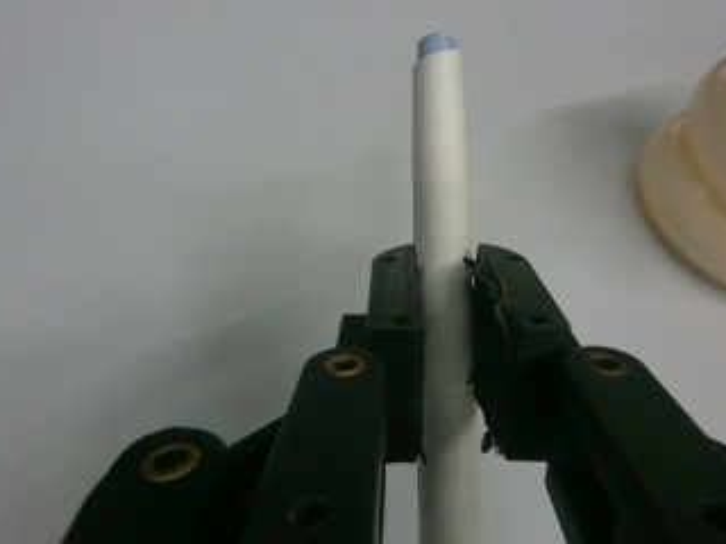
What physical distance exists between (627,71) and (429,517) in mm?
295

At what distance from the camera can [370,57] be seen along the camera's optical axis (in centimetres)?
24.2

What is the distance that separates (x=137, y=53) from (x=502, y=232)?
173 millimetres

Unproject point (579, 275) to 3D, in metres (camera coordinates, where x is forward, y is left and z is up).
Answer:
(0.198, -0.090, -0.001)

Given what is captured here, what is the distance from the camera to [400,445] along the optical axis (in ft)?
0.25

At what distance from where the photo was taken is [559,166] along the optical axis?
22.8cm

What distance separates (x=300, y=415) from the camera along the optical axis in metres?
0.06

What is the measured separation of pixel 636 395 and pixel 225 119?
189 millimetres

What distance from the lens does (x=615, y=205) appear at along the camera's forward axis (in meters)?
0.22

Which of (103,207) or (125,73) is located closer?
(103,207)

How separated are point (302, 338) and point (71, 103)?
0.13 metres

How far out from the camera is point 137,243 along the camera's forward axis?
17.3 centimetres

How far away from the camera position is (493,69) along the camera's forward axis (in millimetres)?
256

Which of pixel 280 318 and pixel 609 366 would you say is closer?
pixel 609 366

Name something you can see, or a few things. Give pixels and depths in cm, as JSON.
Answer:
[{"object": "white stick", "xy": [441, 227], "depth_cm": 9.0}]

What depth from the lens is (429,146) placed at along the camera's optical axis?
94 millimetres

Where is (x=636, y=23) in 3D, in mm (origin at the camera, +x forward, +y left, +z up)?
(310, -180, 164)

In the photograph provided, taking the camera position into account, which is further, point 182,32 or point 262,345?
point 182,32
